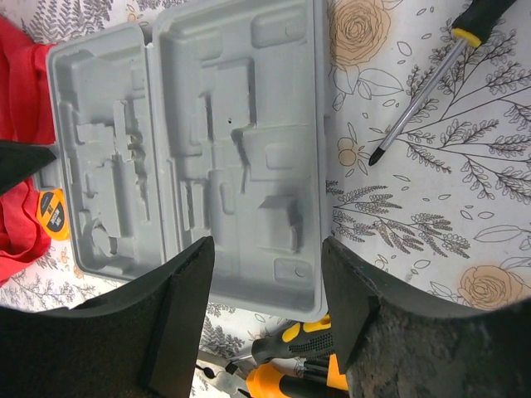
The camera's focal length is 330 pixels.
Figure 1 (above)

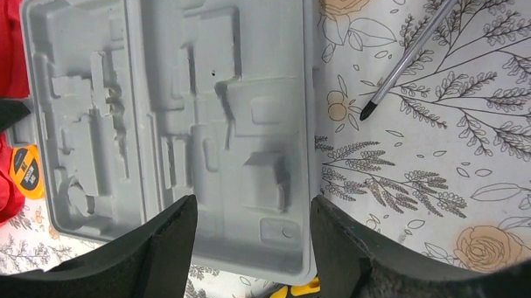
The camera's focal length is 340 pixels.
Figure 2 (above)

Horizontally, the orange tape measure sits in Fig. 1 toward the left.
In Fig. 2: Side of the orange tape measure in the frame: left.
